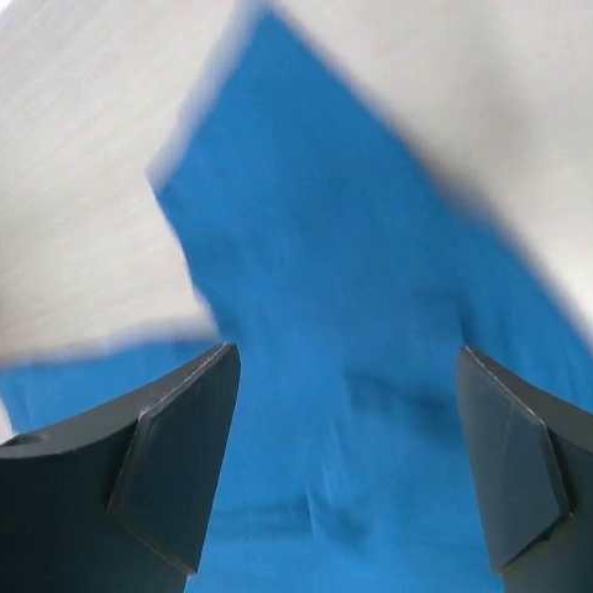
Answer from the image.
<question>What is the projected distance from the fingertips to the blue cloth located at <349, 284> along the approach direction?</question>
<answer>0.118 metres</answer>
